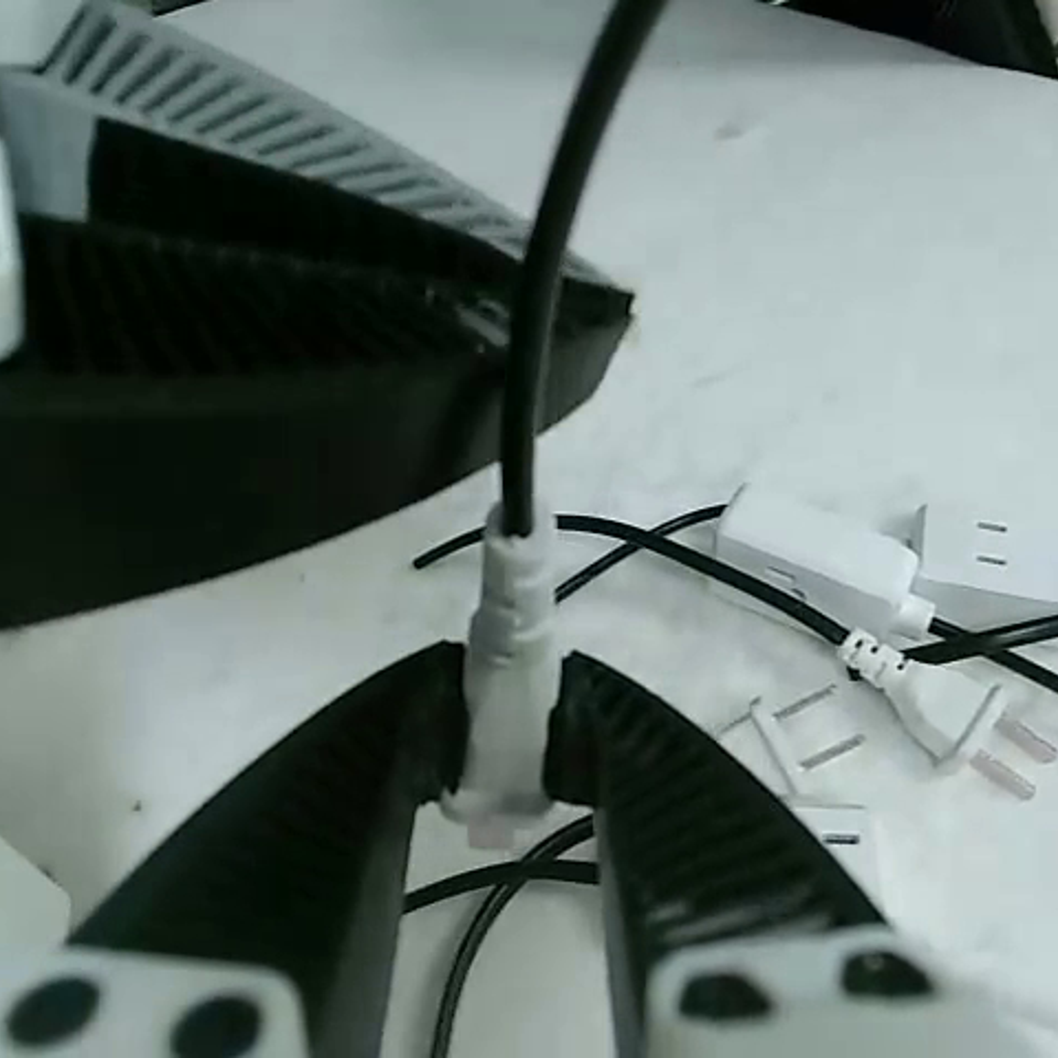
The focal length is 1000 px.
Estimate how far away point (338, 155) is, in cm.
10.4
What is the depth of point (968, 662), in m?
0.26
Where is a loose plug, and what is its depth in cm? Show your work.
Location: (937, 710)
Endpoints: (928, 751), (959, 673)
Size in pixels = √((959 - 928)² + (751 - 673)²) = 84 px
Actual size ≈ 2.2 cm
Distance = focal length × actual size / size in pixels = 1000 × 2.2 / 84 = 26.2 cm
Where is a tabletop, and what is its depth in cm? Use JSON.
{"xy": [937, 265], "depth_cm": 37.4}
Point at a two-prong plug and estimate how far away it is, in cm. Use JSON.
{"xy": [501, 583], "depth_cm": 11.2}
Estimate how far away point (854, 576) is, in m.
0.26
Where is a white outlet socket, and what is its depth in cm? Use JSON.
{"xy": [1015, 563], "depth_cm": 25.7}
